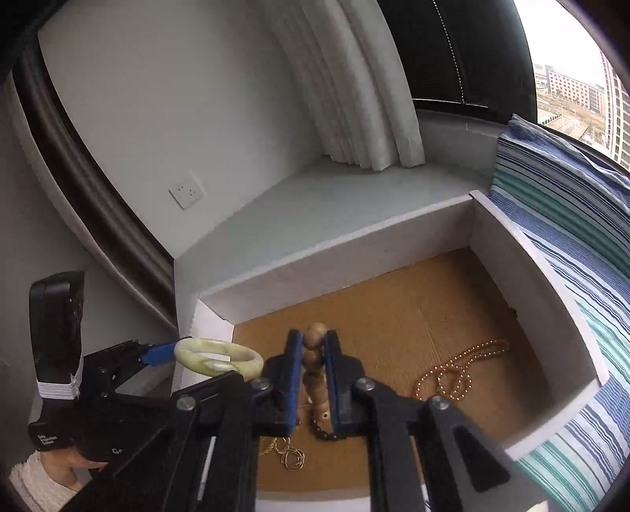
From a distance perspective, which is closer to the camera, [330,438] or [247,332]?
[330,438]

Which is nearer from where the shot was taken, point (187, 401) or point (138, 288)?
point (187, 401)

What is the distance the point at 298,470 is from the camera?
230 mm

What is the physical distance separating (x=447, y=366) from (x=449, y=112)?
0.629 meters

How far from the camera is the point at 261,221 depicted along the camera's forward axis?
67.0 centimetres

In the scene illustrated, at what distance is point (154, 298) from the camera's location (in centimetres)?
62.0

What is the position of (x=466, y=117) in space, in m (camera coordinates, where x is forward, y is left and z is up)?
(0.432, -0.399, 0.397)

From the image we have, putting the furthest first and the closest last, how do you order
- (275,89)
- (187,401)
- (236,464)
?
1. (275,89)
2. (187,401)
3. (236,464)

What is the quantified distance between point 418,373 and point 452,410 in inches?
9.15

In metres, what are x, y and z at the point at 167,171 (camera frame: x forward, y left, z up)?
(0.618, 0.452, 0.315)

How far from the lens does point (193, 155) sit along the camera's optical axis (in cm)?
63.2

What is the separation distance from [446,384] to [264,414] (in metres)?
0.259

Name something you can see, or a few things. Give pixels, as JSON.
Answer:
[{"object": "gold bead chain", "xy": [457, 374]}]

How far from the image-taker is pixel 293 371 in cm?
9.1

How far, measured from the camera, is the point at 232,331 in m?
0.430

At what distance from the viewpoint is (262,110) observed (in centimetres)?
64.7

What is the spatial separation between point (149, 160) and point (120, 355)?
2.198ft

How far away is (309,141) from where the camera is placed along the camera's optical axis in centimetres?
77.4
